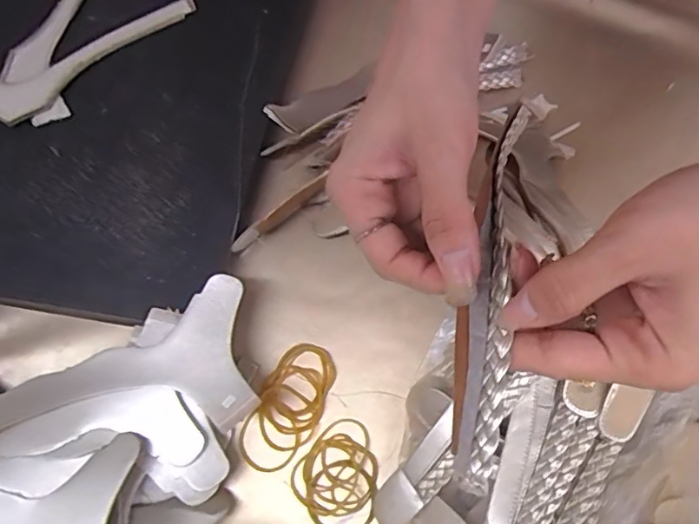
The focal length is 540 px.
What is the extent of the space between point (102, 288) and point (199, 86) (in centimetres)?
16.3

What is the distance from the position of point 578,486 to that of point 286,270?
0.775ft

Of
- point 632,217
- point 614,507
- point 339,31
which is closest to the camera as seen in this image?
point 632,217

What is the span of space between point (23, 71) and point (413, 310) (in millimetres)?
356

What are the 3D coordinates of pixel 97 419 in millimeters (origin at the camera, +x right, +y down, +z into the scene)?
(-153, 97, 364)

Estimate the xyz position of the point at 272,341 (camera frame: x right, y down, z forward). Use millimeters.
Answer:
(-51, 55, 388)

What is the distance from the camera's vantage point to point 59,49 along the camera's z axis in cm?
45.3

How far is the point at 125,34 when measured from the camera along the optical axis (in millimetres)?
450

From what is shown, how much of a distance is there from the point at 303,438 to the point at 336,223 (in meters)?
0.149

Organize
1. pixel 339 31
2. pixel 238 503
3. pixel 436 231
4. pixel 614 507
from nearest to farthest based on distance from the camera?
pixel 436 231 < pixel 614 507 < pixel 238 503 < pixel 339 31

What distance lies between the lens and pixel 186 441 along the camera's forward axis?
352 millimetres

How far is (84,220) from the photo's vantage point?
0.409 m

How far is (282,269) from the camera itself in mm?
401

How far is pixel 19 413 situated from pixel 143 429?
0.258ft

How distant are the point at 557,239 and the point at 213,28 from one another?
0.321 m

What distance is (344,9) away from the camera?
460 mm

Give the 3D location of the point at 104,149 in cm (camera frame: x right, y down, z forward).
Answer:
(-17.7, -8.4, 42.6)

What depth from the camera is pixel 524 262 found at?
20.6 cm

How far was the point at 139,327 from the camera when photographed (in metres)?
0.378

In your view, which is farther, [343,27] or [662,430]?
[343,27]

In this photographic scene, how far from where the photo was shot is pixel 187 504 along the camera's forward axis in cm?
35.6

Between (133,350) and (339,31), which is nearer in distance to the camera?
(133,350)

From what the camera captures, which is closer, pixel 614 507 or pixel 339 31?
pixel 614 507
